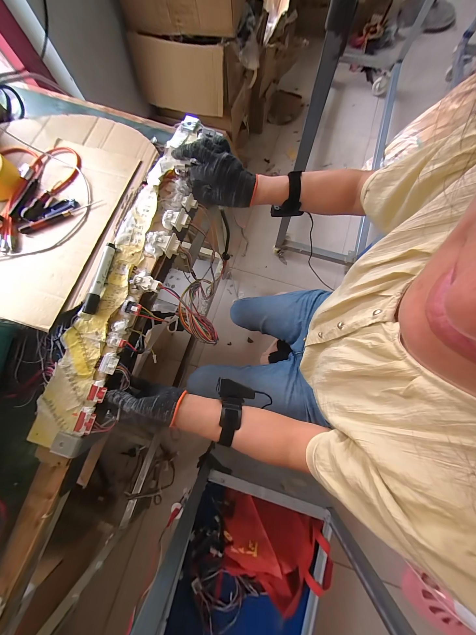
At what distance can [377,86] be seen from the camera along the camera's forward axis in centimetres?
148.8

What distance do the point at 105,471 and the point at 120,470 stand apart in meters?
0.066

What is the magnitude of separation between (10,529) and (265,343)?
39.16 inches

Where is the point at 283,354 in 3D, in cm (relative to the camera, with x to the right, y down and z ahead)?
(14.7, 12.0, 67.4)

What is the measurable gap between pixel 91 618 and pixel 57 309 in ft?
4.860

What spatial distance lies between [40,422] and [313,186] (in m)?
0.632

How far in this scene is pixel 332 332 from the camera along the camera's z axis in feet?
1.160

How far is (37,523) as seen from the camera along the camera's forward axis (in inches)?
12.85

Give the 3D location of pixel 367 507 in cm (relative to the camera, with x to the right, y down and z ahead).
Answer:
(13.5, 19.9, 21.8)

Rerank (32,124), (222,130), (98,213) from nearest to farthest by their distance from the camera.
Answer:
(98,213), (32,124), (222,130)

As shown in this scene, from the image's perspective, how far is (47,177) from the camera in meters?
0.442

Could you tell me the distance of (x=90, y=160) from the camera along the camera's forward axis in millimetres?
447

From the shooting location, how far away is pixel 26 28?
648mm

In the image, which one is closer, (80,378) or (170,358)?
(80,378)

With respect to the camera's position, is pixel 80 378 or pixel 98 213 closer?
pixel 80 378

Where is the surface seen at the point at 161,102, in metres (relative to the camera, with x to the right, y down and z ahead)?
(-0.403, -1.133, 1.093)

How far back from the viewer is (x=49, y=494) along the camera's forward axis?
335 millimetres

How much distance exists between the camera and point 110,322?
0.362 meters

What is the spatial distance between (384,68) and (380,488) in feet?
8.240

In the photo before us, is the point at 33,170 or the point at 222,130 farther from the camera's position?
the point at 222,130

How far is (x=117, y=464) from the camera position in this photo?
1024mm

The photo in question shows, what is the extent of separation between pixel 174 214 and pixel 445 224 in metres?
0.395

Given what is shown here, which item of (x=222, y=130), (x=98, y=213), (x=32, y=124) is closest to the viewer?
(x=98, y=213)
